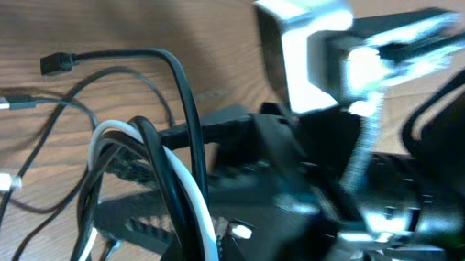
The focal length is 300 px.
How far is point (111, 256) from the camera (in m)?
0.333
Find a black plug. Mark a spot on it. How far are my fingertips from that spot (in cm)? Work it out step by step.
Where the fingertips would meet: pixel (200, 253), depth ~ 9.5 cm
Black plug: pixel (58, 61), depth ~ 28.6 cm
Ahead = object depth - fingertip depth = 28.6 - 9.5 = 19.1 cm
Right of the fingertips ~ -14.0 cm
Down from the fingertips ~ -11.8 cm
Straight-line distance = sqrt(ahead**2 + right**2 + down**2) = sqrt(19.1**2 + (-14.0)**2 + (-11.8)**2) = 26.5 cm
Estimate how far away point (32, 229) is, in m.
0.274
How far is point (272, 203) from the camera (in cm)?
11.5
